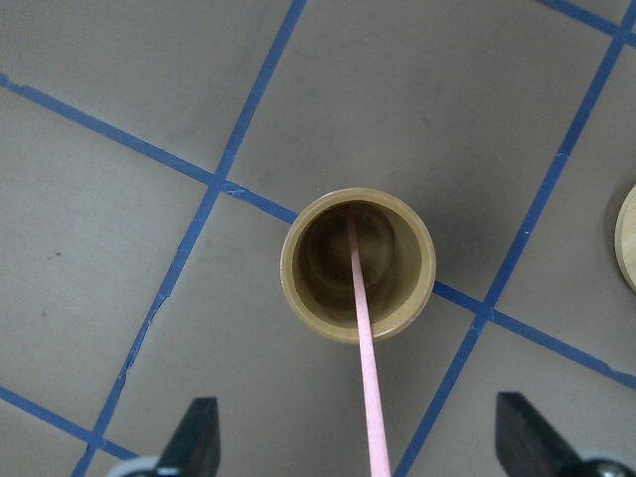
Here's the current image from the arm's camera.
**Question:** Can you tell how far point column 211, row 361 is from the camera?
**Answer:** It's about 14.8 in away.

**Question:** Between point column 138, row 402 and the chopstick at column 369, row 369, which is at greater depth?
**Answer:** My answer is point column 138, row 402.

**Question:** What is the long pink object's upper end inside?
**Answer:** The upper end of the pink stick is inside the round tan container.

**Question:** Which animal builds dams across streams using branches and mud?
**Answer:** Beavers build dams across streams using branches and mud.

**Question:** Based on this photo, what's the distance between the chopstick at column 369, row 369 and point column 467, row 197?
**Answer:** Straight line: 7.7 in.

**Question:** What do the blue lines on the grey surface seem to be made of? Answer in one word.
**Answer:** Tape

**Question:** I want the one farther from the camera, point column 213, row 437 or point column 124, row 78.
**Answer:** Point column 124, row 78 is the more distant one.

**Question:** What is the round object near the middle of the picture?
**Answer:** a tan cup or round container

